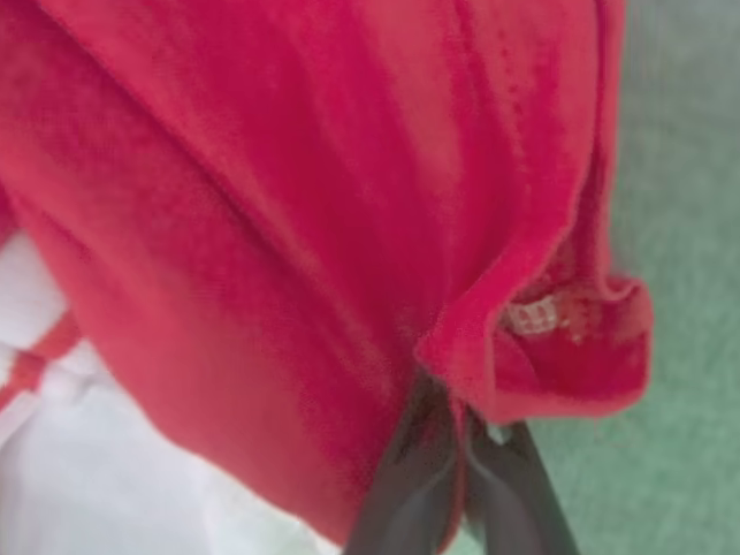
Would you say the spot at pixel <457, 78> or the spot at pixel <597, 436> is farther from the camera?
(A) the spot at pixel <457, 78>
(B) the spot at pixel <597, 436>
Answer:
(B)
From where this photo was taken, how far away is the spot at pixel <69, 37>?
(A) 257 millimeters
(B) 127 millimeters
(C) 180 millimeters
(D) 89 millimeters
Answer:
(D)
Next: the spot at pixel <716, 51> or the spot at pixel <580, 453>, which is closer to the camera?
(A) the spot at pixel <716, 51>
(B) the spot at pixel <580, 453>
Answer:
(A)
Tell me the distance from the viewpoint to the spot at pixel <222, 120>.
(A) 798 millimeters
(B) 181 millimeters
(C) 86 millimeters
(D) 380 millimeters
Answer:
(C)
